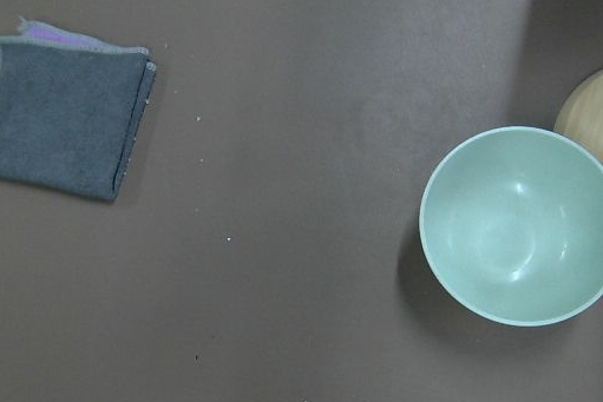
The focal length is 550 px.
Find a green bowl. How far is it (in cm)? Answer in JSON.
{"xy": [523, 223], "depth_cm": 40.3}
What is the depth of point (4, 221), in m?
0.432
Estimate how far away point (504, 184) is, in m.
0.401
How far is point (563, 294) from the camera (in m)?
0.371
